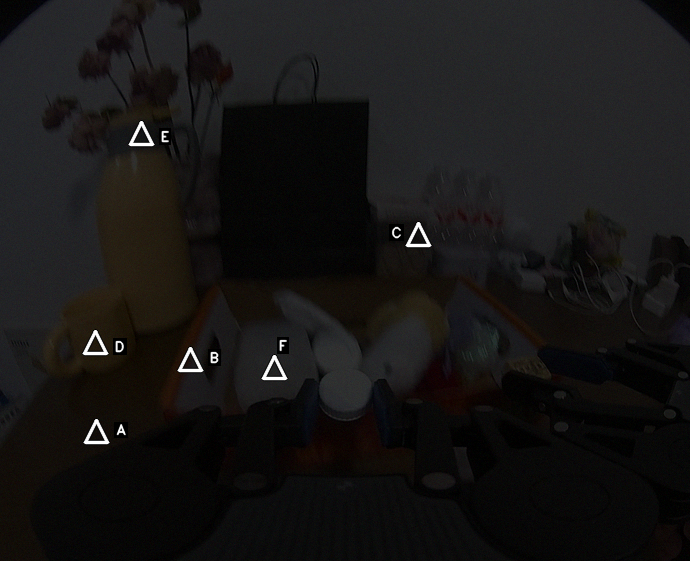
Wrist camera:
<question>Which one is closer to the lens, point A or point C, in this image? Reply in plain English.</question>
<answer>Point A is closer.</answer>
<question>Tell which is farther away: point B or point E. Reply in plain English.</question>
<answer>That's point E.</answer>
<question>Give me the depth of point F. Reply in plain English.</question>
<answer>I'd say 0.24 m.</answer>
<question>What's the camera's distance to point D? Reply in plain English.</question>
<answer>About 0.30 m.</answer>
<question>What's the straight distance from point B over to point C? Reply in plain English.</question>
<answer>0.44 m</answer>
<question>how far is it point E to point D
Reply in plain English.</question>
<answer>My estimate is 0.28 m.</answer>
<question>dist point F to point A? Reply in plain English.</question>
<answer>0.21 m</answer>
